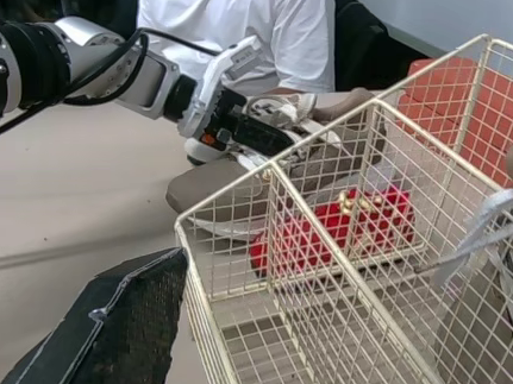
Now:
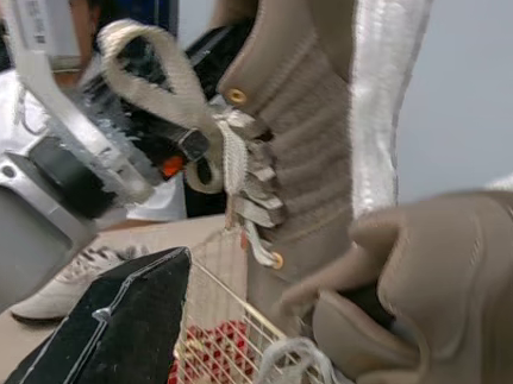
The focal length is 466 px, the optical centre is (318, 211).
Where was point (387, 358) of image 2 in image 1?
out of view
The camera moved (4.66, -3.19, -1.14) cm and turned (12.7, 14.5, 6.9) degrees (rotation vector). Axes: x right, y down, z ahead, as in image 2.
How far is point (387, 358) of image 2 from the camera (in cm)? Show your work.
Same point in image 1: out of view, so can't triangulate
Depth ≈ 18.1 cm
